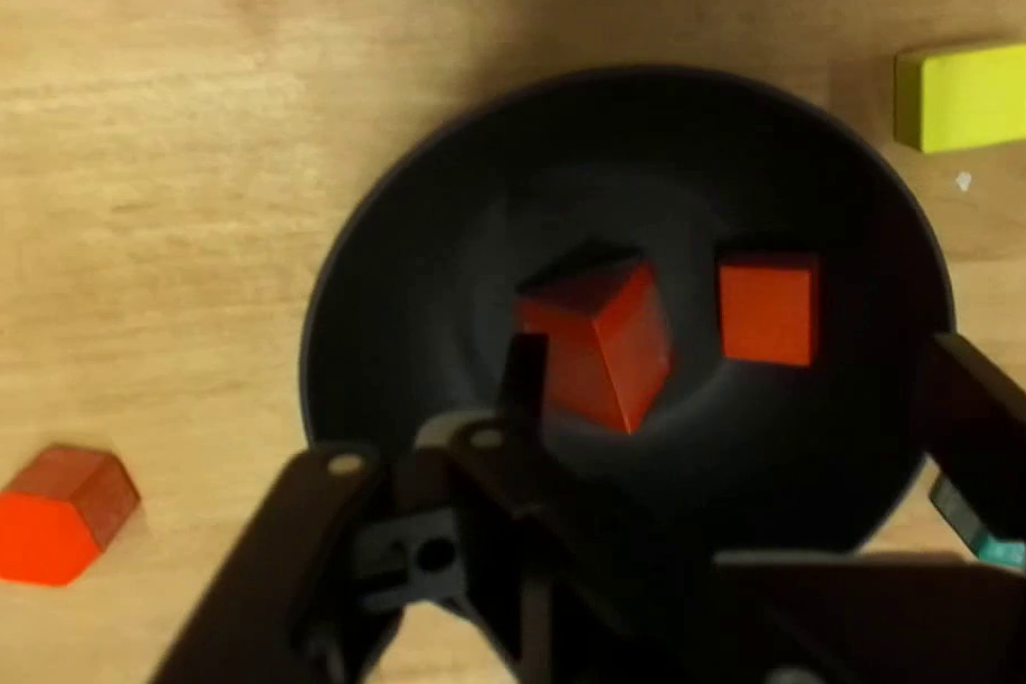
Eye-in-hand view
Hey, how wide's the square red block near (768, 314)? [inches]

1.2 inches.

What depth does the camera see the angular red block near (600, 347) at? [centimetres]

23.1 centimetres.

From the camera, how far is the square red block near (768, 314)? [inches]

10.0 inches.

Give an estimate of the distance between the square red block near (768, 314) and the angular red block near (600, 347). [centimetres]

5.7 centimetres.

